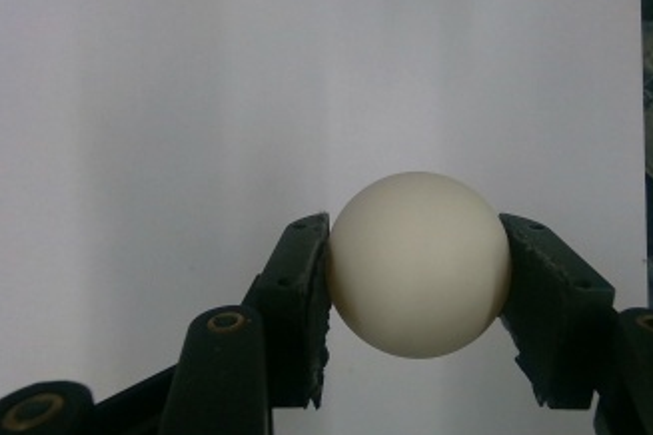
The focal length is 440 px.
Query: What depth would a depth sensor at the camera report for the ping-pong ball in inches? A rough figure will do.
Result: Estimated at 3 inches.
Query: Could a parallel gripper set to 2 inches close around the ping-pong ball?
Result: yep
